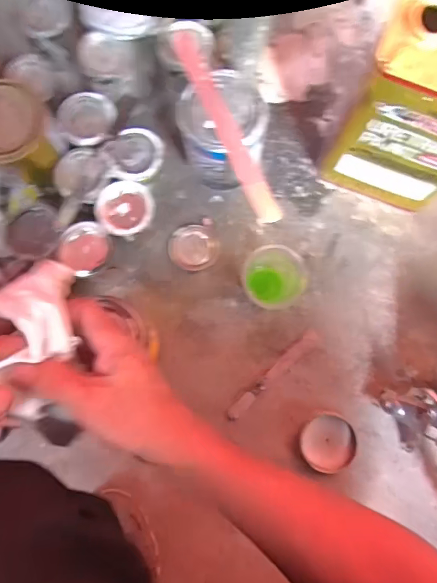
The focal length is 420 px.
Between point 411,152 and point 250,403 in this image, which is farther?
point 250,403

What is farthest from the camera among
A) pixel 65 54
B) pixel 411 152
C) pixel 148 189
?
pixel 65 54

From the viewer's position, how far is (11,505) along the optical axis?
0.304 m

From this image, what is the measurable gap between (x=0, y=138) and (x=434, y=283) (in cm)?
61.0

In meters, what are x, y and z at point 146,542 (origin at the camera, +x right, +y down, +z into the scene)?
(-0.091, 0.318, 0.537)

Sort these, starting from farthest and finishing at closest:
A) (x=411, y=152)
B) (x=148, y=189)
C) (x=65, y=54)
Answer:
(x=65, y=54)
(x=148, y=189)
(x=411, y=152)

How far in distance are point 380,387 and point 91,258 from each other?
0.432 meters

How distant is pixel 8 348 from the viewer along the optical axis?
28.6 cm

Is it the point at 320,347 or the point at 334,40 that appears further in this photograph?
the point at 334,40

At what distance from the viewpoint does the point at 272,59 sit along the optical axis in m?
0.681

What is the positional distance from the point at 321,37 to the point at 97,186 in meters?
0.436

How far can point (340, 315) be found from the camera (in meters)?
0.613

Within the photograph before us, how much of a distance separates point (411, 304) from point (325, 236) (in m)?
0.158

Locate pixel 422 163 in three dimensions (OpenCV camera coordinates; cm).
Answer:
(23.9, -15.0, 49.9)

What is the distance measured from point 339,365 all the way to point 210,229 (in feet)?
0.879

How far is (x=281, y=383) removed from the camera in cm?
58.7

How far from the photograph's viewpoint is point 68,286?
33.7 centimetres

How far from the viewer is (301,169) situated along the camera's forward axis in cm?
64.5

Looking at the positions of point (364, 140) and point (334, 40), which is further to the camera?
point (334, 40)

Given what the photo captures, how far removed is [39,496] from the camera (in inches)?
12.64

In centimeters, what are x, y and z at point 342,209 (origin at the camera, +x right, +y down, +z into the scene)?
(18.5, -12.2, 63.4)

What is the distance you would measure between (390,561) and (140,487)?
0.414 meters

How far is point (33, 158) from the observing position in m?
0.569
